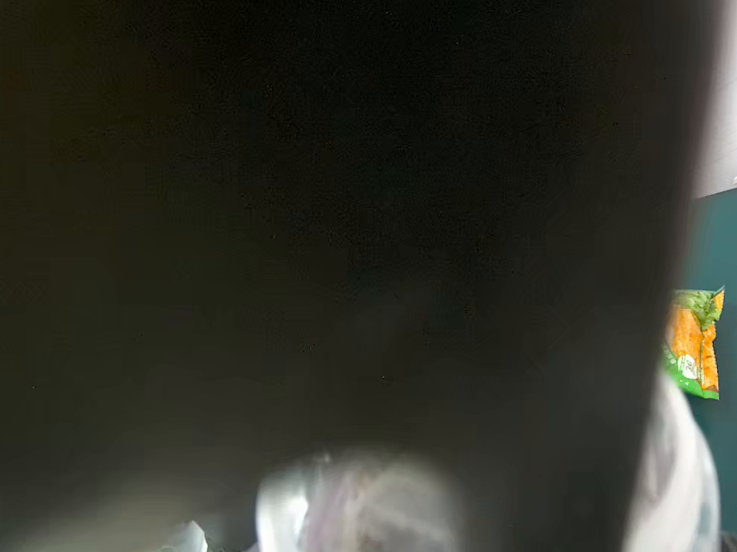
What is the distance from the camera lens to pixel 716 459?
33.7 centimetres

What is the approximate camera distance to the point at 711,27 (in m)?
0.03

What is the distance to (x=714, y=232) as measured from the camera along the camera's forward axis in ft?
1.79

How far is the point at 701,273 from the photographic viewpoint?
0.50 meters

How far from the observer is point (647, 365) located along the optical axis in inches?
1.84

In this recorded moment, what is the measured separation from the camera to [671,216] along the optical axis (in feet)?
0.11

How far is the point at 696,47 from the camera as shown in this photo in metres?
0.03

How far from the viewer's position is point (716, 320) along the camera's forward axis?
15.84 inches
